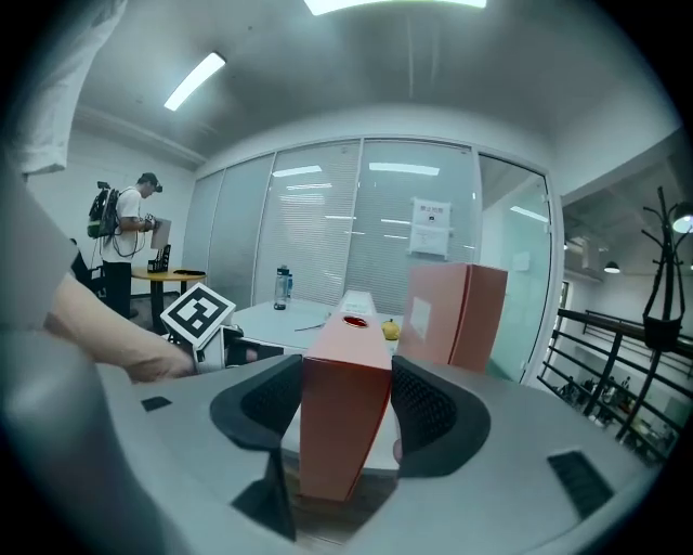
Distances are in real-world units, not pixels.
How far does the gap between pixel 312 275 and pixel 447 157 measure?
1749 millimetres

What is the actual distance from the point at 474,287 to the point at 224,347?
0.925 feet

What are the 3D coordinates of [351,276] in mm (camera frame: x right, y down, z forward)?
(65, 0, 1482)

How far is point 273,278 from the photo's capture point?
1716 millimetres

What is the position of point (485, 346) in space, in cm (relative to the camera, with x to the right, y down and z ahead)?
(17.2, 8.5, 15.3)

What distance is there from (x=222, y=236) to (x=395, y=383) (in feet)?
8.807

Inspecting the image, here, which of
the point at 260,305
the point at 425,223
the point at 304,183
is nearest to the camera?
the point at 260,305

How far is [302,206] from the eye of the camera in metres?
1.603

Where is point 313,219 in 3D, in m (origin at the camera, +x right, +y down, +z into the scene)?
(-0.307, -0.575, 1.569)

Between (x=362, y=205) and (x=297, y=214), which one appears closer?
(x=362, y=205)

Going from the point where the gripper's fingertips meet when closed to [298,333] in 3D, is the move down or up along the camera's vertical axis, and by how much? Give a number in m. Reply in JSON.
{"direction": "down", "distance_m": 0.182}

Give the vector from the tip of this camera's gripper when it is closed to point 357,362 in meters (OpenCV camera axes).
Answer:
(0.015, -0.004, -0.019)

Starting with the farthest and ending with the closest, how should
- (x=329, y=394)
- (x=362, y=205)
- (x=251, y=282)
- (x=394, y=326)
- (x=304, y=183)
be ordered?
1. (x=251, y=282)
2. (x=304, y=183)
3. (x=362, y=205)
4. (x=394, y=326)
5. (x=329, y=394)

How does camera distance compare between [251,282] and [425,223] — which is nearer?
[425,223]

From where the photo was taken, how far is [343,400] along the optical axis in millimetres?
85

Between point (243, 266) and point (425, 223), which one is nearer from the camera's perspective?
point (425, 223)

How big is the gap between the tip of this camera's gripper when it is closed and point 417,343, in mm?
220

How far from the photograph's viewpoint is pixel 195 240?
2243 millimetres

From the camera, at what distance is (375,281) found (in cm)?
142.5

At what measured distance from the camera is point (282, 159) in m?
1.690

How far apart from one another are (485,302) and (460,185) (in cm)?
159.6

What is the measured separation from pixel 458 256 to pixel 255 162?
2699mm

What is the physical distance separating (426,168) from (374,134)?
644mm

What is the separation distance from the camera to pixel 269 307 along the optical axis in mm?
926

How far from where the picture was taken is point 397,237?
53.44 inches

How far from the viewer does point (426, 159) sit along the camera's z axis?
1.245 metres

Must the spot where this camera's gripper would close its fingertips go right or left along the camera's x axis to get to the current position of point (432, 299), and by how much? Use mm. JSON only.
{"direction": "right", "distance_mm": 145}
